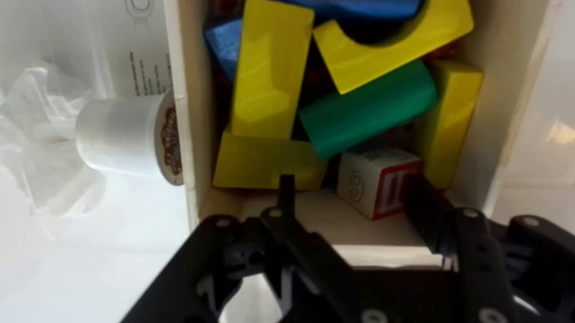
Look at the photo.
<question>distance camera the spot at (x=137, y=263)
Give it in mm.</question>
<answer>That's 245 millimeters.</answer>
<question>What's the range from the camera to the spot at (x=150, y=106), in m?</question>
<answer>Estimated at 0.162 meters.</answer>
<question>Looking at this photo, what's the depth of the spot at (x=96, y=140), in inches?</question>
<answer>Looks like 6.5 inches.</answer>
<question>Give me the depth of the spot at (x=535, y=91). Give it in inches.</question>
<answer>7.5 inches.</answer>
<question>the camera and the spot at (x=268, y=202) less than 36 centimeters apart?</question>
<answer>yes</answer>
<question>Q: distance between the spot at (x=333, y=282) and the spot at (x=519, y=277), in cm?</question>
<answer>They're about 7.9 centimeters apart.</answer>
